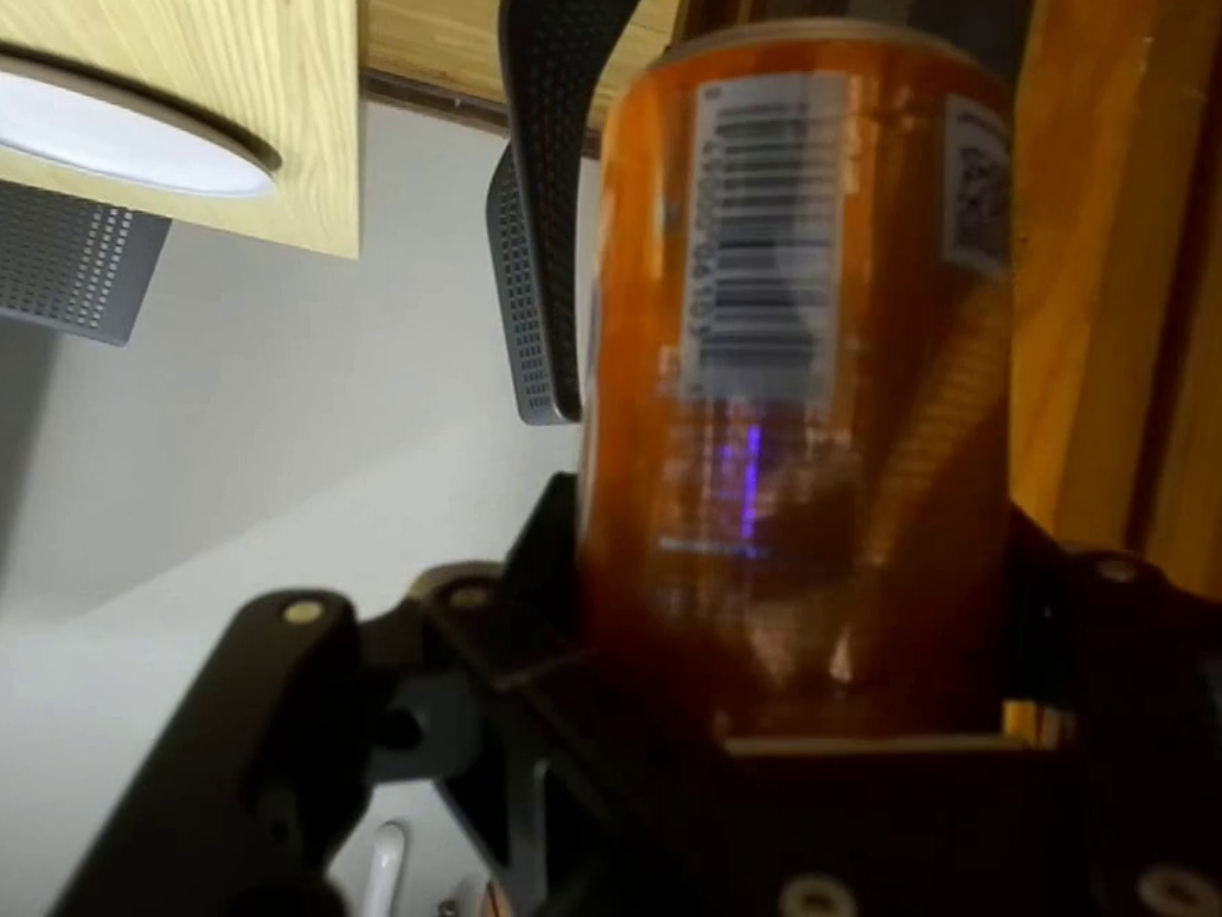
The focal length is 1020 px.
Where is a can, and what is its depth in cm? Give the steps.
Location: (794, 466)
Opposite edges: (587, 377), (1006, 380)
Size in pixels = sqrt((1006 - 587)^2 + (380 - 377)^2) = 419 px
True size ≈ 5.1 cm
Distance = focal length * true size / size in pixels = 1020 * 5.1 / 419 = 12.4 cm
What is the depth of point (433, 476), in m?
2.66
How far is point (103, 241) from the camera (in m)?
1.30
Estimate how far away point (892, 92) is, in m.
0.12
